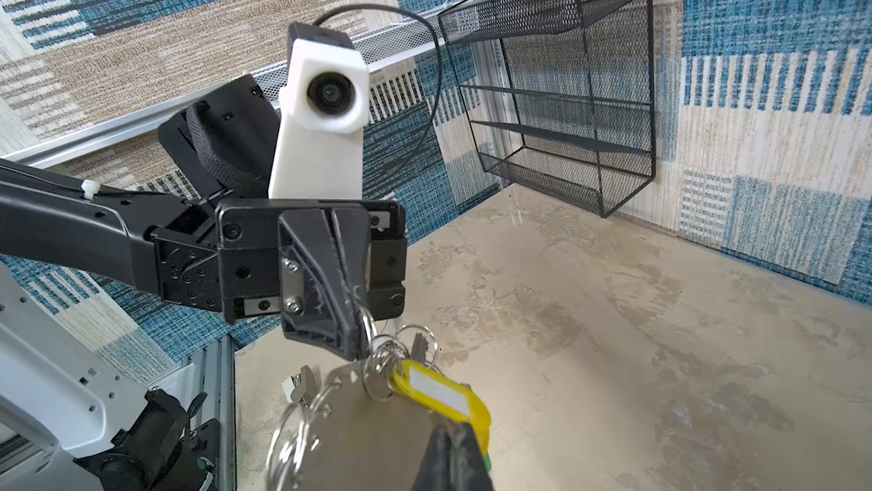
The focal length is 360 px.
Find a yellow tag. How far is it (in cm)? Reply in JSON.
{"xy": [460, 400], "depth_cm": 13.3}
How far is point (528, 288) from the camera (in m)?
0.58
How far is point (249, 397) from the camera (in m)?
0.58
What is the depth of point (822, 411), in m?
0.34
